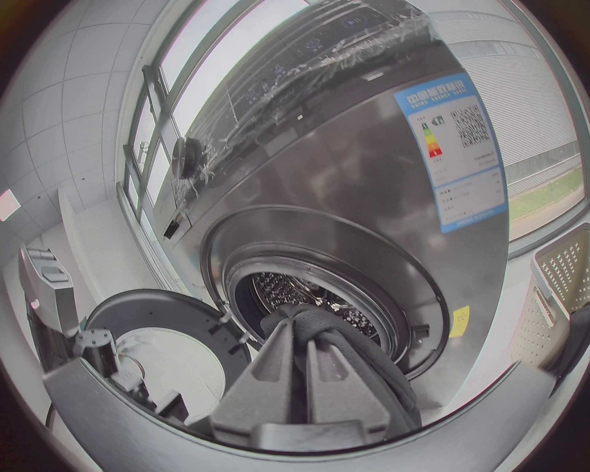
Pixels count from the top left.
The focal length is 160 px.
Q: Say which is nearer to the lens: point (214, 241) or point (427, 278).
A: Point (427, 278).
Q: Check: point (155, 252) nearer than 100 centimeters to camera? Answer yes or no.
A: No.
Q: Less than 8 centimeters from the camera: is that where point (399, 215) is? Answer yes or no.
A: No.
